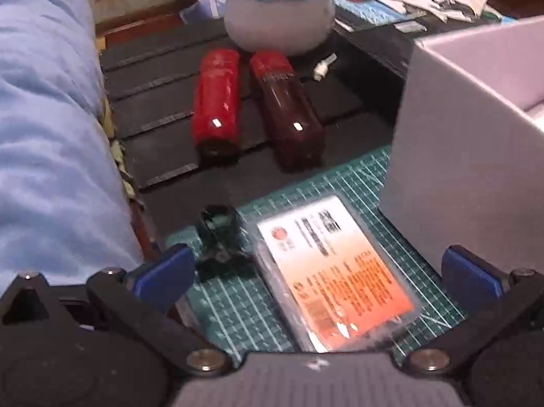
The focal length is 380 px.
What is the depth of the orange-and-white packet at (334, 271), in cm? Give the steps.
Actual size ≈ 5.6 cm
Opposite edges: (276, 304), (380, 247)
Apparent size = √((380 − 276)² + (304 − 247)²) = 119 px
Depth = focal length × actual size ÷ apparent size = 380 × 5.6 ÷ 119 = 17.9 cm
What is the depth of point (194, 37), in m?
0.388
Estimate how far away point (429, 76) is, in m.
0.157
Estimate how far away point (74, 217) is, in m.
0.223
